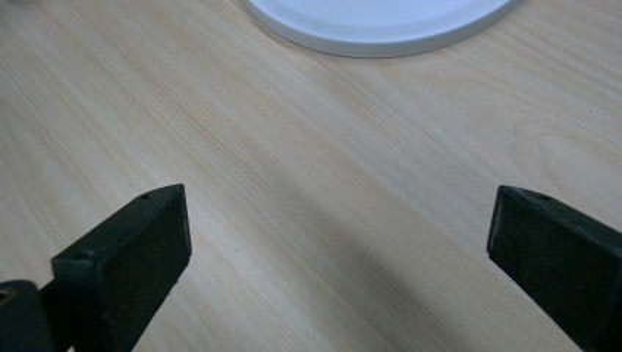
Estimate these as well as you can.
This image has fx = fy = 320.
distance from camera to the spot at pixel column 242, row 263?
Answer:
about 15.9 centimeters
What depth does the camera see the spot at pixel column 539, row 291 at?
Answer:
about 7.6 centimeters
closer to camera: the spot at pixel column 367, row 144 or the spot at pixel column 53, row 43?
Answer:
the spot at pixel column 367, row 144
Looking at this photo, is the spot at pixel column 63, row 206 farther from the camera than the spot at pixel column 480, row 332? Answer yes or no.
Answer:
yes
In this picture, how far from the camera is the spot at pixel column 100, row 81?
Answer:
about 20.6 centimeters
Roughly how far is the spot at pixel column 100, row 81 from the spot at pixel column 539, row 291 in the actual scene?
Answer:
about 24.8 centimeters
